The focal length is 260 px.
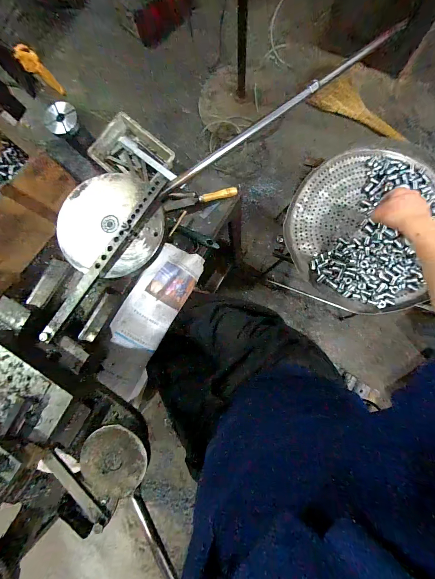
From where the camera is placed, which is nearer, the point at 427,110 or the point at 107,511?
the point at 107,511

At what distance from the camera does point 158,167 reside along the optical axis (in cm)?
55.9

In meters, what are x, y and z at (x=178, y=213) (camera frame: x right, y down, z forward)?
(-0.088, -0.171, 0.577)

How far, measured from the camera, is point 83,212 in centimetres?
45.1

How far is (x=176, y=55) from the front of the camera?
1.29m

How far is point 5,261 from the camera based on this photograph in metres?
0.56

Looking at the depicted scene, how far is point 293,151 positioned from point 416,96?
25.57 inches

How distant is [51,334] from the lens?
423 millimetres

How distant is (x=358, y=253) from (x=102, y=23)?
1486 millimetres

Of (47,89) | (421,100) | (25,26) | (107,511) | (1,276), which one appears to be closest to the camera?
(107,511)

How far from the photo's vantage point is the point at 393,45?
4.218 feet

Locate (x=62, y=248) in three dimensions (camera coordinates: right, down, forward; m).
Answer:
(-0.265, -0.070, 0.439)

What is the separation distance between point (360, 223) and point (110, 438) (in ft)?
2.18

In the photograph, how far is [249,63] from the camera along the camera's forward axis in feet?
4.04

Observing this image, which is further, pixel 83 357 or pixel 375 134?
pixel 375 134

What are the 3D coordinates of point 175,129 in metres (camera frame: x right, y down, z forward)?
(-0.243, -0.935, 1.490)

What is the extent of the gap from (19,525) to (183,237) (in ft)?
2.35

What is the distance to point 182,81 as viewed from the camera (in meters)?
1.35

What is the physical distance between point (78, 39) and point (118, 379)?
4.814 ft

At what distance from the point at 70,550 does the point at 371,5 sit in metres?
2.94

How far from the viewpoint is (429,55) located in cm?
123.2

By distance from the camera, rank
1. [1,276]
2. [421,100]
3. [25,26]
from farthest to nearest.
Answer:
[421,100]
[25,26]
[1,276]

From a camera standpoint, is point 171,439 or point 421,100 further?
point 421,100
